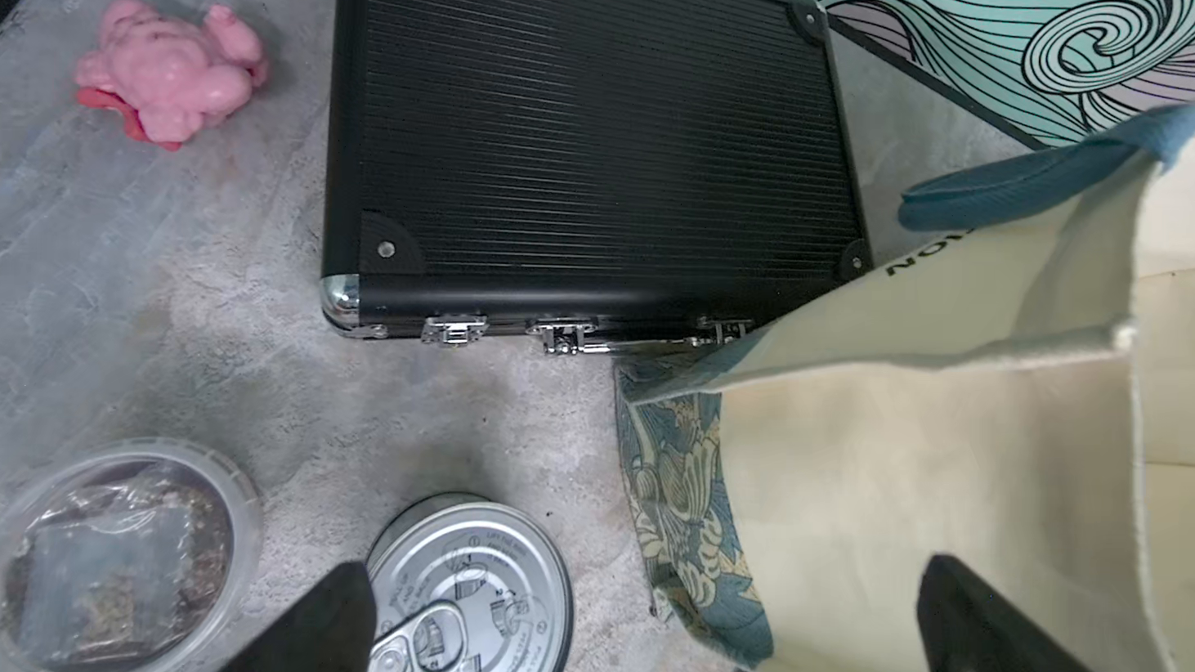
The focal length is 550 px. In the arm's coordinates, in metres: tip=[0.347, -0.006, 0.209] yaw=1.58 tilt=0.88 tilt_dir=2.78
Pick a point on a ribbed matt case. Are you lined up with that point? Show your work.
Ribbed matt case: at (592, 128)
Going straight down, the gripper lands at: (515, 521)
Error right in the image ≈ 0.029 m
Error up in the image ≈ 0.168 m
Image right, in the arm's axes = (cos(yaw), sin(yaw)) = (cos(1.58), sin(1.58)) = (-0.009, 1.000)
Image up, in the arm's axes = (-sin(yaw), cos(yaw)) = (-1.000, -0.009)
Move = error right × image right + error up × image up = 0.029 × (-0.009, 1.000) + 0.168 × (-1.000, -0.009) = (-0.168, 0.027) m
Target = tip + move = (0.347, -0.006) + (-0.168, 0.027) = (0.179, 0.021) m
Distance to move = √((-0.168)² + 0.027²) = 0.170 m
Lined up (within 0.02 m)? 0.170 ≥ 0.02, so no
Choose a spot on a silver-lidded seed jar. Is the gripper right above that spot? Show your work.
Silver-lidded seed jar: at (481, 606)
Going straight down, the gripper lands at: (515, 521)
Error right in the image ≈ -0.009 m
Error up in the image ≈ -0.024 m
Image right, in the arm's axes = (cos(yaw), sin(yaw)) = (cos(1.58), sin(1.58)) = (-0.009, 1.000)
Image up, in the arm's axes = (-sin(yaw), cos(yaw)) = (-1.000, -0.009)
Move = error right × image right + error up × image up = -0.009 × (-0.009, 1.000) + (-0.024) × (-1.000, -0.009) = (0.024, -0.009) m
Target = tip + move = (0.347, -0.006) + (0.024, -0.009) = (0.371, -0.015) m
Distance to move = √(0.024² + (-0.009)²) = 0.026 m
Lined up (within 0.02 m)? 0.026 ≥ 0.02, so no
